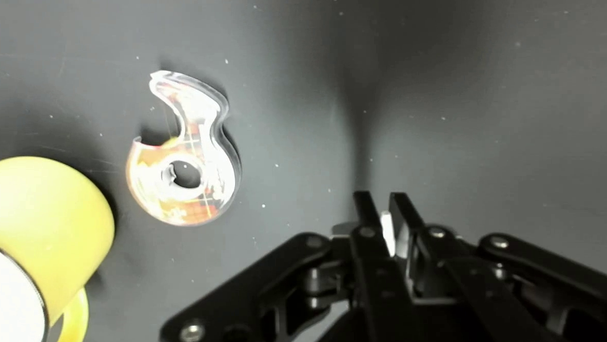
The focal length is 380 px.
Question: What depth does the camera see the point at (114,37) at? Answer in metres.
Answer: 0.214 m

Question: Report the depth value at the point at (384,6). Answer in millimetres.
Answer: 208 mm

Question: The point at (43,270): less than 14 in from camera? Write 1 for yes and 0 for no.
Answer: 1

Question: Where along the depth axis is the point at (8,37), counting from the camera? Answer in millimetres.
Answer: 214 mm

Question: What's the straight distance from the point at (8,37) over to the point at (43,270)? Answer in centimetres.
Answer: 13.1 cm

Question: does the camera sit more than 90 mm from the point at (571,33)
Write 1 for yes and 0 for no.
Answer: 1

